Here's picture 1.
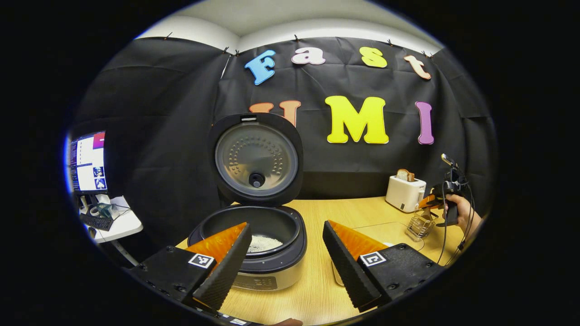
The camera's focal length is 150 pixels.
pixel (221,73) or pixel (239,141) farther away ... Pixel (221,73).
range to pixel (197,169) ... 30 inches.
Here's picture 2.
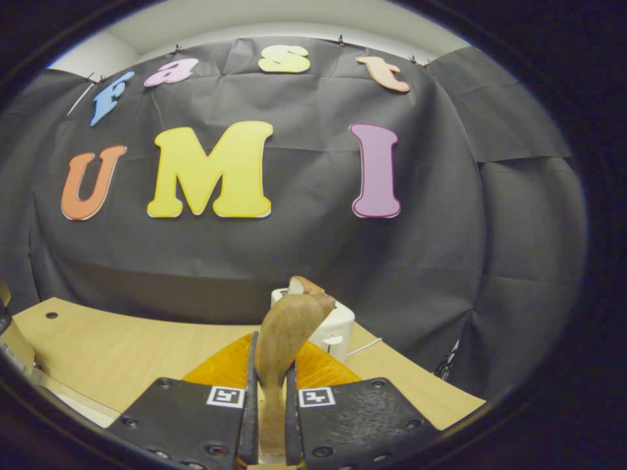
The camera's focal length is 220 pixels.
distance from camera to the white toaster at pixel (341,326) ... 12 inches.
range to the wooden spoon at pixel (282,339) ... 3 inches.
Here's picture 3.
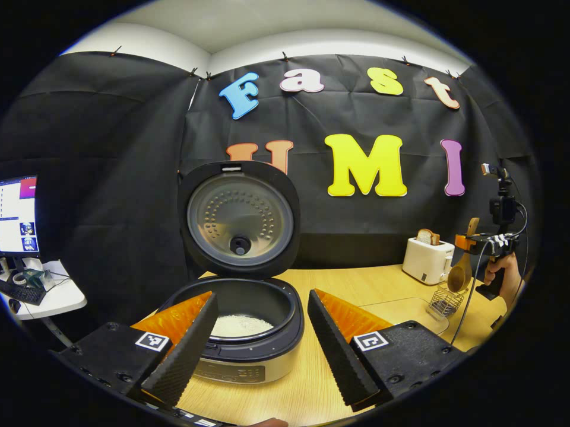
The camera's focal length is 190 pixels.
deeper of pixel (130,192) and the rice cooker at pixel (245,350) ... Pixel (130,192).
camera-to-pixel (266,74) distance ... 30 inches.
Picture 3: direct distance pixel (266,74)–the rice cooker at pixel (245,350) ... 47 inches.
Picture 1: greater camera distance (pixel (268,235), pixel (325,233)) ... Pixel (268,235).
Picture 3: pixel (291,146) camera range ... 30 inches.
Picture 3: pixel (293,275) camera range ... 27 inches.
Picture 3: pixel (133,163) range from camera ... 24 inches.
